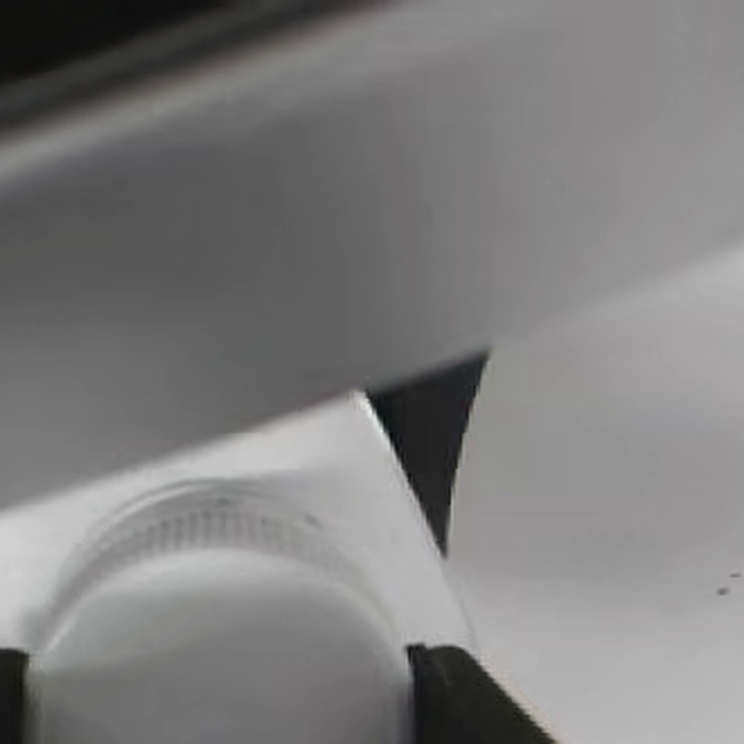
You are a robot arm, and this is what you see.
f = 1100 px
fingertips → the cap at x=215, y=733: 12 millimeters.
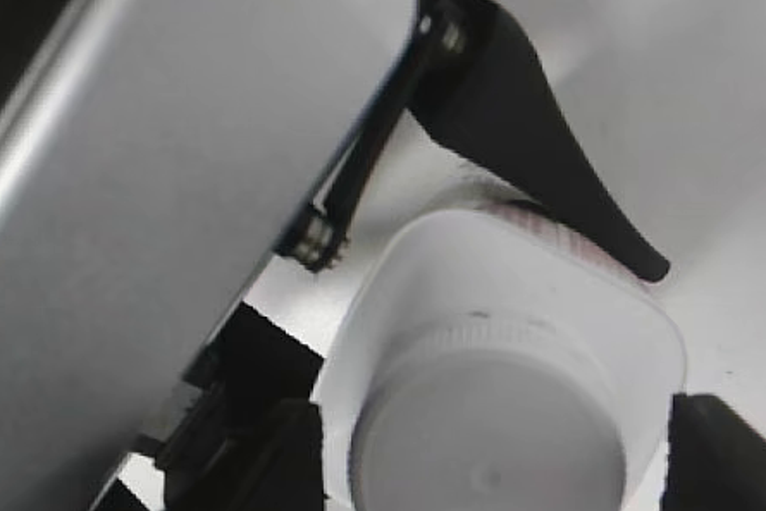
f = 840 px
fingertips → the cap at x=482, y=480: 4 millimeters.
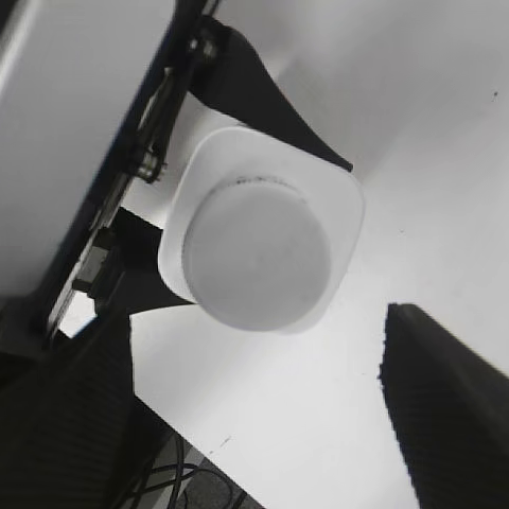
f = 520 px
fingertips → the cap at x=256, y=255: 28 millimeters.
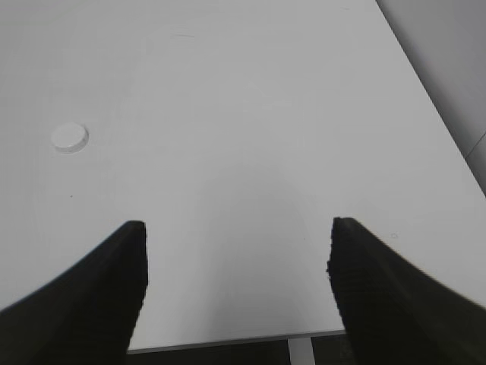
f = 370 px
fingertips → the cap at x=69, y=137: 393 millimeters.
